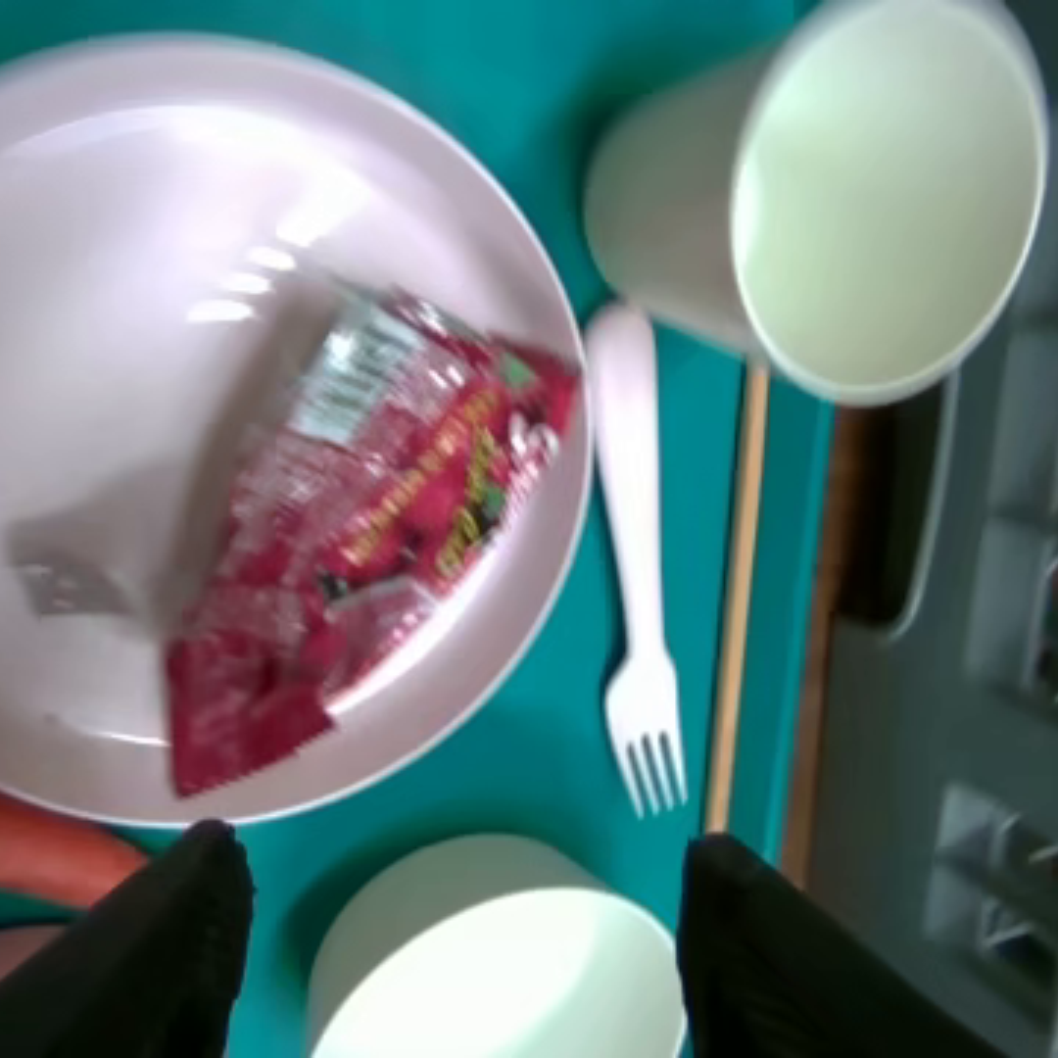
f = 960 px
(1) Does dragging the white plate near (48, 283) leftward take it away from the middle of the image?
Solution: yes
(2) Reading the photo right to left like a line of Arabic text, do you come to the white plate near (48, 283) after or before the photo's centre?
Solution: after
